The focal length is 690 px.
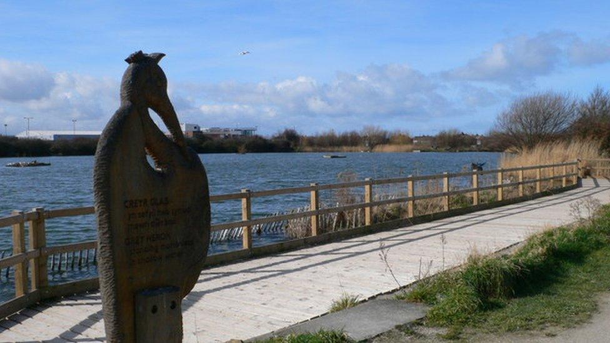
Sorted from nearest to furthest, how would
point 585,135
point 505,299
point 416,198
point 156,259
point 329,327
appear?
point 156,259
point 329,327
point 505,299
point 416,198
point 585,135

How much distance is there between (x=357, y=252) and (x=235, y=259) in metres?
2.29

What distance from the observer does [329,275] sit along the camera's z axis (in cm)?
1057

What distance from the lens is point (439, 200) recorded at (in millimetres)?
21703

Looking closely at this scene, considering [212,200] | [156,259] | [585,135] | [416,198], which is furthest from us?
[585,135]

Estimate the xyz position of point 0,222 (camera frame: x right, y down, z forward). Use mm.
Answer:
(-3538, 589, 8070)

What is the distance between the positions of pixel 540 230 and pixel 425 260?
3.69 meters

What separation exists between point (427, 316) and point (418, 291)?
0.84m

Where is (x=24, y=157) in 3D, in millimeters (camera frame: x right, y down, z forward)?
(-28959, -1482, 71500)

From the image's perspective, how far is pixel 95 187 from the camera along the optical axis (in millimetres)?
4664

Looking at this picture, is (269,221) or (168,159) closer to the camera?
(168,159)

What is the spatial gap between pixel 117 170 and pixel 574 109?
5608 centimetres

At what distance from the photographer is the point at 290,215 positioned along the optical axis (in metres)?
13.2

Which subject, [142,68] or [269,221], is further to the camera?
[269,221]

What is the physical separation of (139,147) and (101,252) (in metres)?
0.78

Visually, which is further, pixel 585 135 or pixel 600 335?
pixel 585 135

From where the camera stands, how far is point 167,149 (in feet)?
17.5

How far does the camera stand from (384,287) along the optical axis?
9.55 m

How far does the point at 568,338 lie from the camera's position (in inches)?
280

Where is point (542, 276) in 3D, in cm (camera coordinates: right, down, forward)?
(343, 152, 1004)

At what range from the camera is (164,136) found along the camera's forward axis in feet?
17.4

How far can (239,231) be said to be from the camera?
793 inches

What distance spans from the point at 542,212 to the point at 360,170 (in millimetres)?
31814
